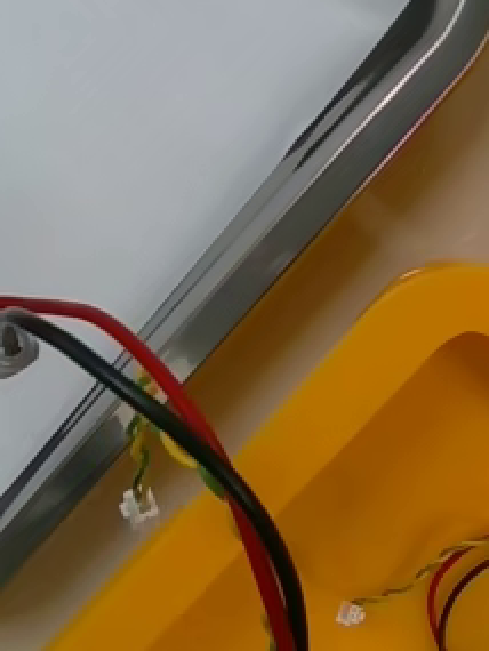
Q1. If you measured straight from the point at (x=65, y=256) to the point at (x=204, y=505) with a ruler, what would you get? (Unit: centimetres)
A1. 9.5cm

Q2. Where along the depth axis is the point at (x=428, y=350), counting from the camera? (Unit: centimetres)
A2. 18.7cm

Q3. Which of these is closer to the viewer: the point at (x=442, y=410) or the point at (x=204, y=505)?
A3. The point at (x=204, y=505)

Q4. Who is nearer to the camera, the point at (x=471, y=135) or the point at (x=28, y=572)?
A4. The point at (x=471, y=135)

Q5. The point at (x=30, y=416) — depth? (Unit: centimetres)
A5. 27.1cm

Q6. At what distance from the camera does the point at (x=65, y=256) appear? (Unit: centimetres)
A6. 26.1cm

